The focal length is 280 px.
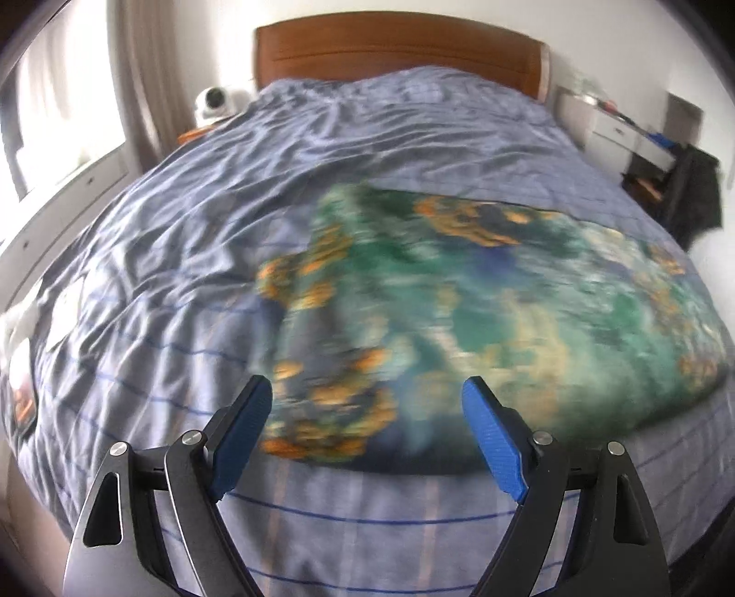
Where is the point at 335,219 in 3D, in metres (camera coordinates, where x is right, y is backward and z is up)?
(-0.027, -0.230, 0.071)

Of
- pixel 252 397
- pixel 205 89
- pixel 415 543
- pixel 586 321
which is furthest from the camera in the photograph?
pixel 205 89

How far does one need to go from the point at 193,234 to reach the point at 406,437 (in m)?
0.34

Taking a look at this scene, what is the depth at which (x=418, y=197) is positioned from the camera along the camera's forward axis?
0.28 m

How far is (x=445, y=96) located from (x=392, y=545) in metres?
1.49

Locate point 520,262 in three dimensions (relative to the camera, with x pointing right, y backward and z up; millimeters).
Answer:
(124, -209, 35)

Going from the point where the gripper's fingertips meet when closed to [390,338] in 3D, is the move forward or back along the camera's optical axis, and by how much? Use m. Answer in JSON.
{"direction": "forward", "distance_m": 0.035}

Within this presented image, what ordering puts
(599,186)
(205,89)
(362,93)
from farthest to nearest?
(205,89) > (362,93) > (599,186)

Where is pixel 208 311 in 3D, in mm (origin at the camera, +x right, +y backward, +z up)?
(-149, -239, -5)

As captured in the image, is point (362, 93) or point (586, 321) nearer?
point (586, 321)

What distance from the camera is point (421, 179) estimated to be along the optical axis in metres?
0.43

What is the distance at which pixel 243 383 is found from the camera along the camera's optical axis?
0.19 metres

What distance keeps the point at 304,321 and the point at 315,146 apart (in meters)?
0.53

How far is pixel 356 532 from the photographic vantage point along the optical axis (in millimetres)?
127

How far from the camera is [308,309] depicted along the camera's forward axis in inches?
6.87

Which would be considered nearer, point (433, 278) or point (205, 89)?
point (433, 278)

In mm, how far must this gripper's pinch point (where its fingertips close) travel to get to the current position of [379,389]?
25

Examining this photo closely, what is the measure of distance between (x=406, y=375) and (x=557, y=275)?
0.16 m

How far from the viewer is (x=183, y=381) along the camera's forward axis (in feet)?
0.62

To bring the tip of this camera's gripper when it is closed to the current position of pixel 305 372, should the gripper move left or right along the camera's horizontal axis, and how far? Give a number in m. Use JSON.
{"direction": "left", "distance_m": 0.035}

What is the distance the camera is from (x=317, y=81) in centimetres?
118.9

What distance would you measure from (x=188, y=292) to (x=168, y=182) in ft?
1.29

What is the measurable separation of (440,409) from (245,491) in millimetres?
132

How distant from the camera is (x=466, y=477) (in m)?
0.14

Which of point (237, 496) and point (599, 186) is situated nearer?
point (237, 496)

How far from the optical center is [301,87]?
1.11 m

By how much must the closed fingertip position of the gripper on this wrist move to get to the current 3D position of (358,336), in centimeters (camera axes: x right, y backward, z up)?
(-0.5, -3.5, 1.7)
